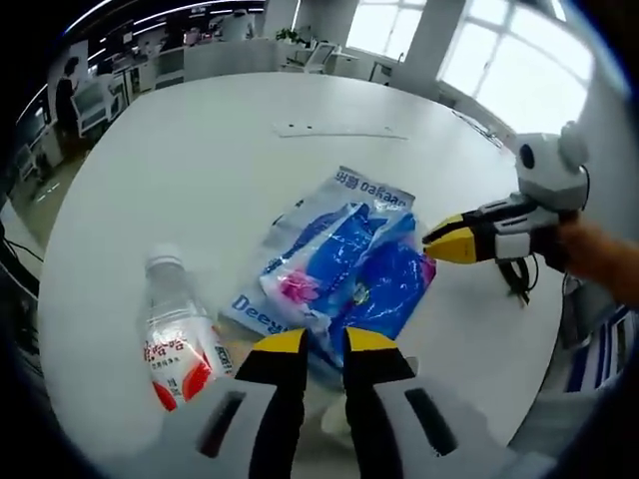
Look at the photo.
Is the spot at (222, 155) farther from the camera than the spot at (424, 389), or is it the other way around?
the spot at (222, 155)
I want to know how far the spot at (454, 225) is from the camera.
approximately 17.7 centimetres
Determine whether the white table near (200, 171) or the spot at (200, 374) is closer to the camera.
the spot at (200, 374)
